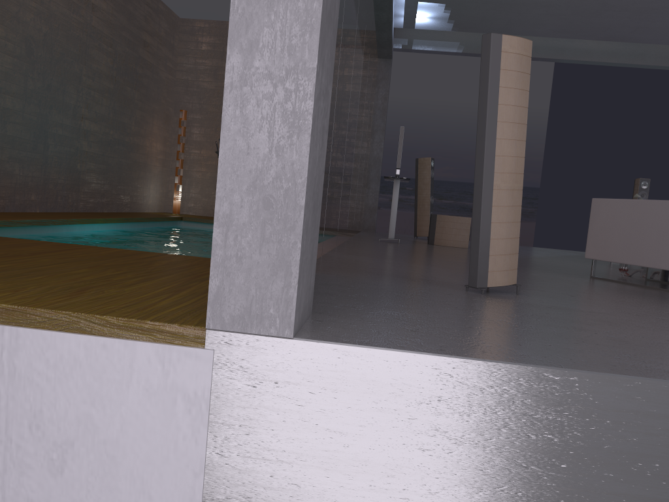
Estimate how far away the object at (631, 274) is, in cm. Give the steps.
Edges: (619, 270), (642, 272)
Real size ~ 23.3 cm
Apparent size = sqrt((642 - 619)**2 + (272 - 270)**2) = 23 px
Focal length ~ 580 px
Distance from the camera = focal length * real size / apparent size = 580 * 23.3 / 23 = 587.6 cm
